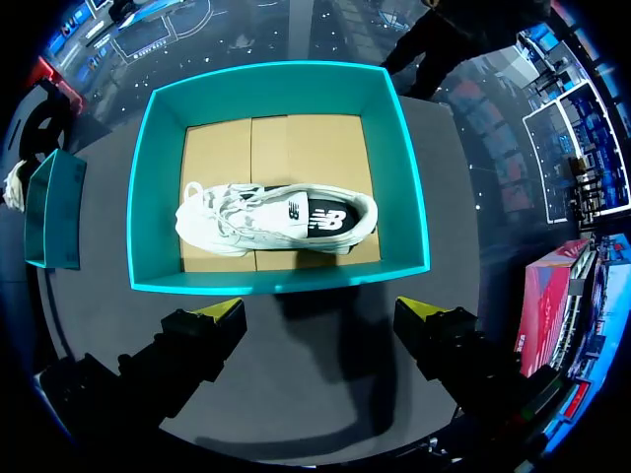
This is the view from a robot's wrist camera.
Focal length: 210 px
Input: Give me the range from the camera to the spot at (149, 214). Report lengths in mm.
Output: ~228 millimeters.
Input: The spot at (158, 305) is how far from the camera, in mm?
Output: ~299 millimeters.
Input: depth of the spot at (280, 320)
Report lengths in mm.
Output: ~328 millimeters.
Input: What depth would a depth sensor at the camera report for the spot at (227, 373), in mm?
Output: ~303 millimeters.
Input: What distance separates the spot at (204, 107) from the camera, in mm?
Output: ~282 millimeters.
